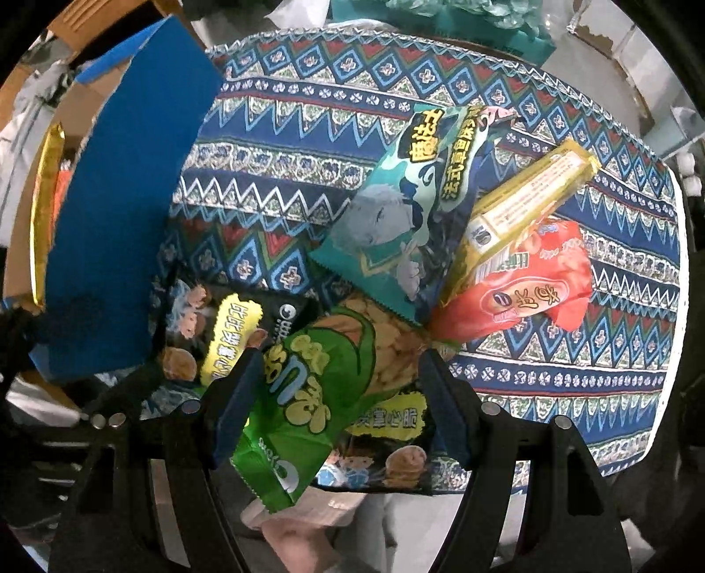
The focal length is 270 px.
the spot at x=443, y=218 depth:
12.9 cm
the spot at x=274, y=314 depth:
17.5 cm
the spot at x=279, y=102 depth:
19.3 cm
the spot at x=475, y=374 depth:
17.5 cm
